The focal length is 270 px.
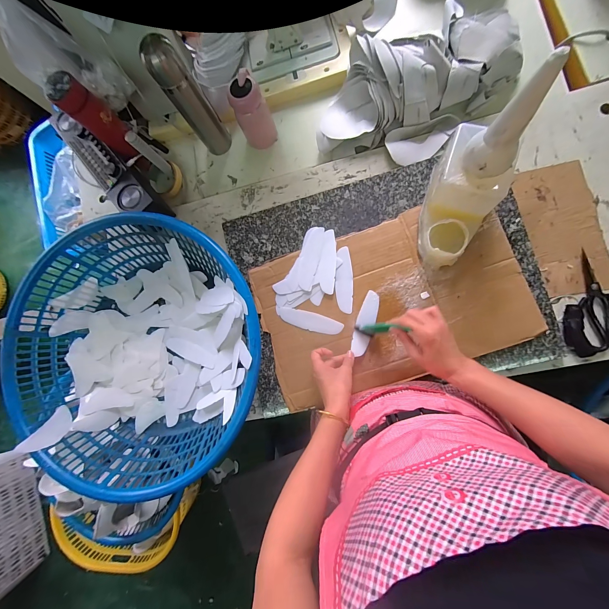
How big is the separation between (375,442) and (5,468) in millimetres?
2016

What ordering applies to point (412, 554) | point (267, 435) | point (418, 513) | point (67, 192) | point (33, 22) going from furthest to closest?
1. point (267, 435)
2. point (67, 192)
3. point (33, 22)
4. point (418, 513)
5. point (412, 554)

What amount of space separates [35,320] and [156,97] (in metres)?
0.570

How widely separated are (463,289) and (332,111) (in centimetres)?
49.0

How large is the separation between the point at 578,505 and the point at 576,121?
0.725 metres

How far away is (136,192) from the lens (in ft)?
1.975

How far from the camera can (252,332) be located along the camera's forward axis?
0.474 metres

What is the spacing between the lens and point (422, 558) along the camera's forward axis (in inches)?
6.84

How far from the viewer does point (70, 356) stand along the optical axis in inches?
24.49

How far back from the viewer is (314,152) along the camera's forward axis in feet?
2.131

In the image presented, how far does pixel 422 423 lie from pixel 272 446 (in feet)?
3.599

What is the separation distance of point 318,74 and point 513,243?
57.0cm

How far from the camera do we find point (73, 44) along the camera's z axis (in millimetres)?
489

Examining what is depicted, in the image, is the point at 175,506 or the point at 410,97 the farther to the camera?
the point at 175,506

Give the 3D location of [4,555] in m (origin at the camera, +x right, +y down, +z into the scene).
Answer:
(-1.463, 1.221, 1.311)

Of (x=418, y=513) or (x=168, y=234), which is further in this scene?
(x=168, y=234)

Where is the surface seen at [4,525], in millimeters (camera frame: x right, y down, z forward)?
(-1497, 1102, 1343)

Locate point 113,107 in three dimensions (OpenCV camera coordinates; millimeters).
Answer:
(-416, -430, 587)

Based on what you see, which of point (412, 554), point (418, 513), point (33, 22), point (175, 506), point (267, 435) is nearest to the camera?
point (412, 554)

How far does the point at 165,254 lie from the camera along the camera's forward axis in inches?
24.14

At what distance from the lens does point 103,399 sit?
2.012ft

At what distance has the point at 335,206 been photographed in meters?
0.587

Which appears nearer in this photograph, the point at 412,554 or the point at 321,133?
the point at 412,554
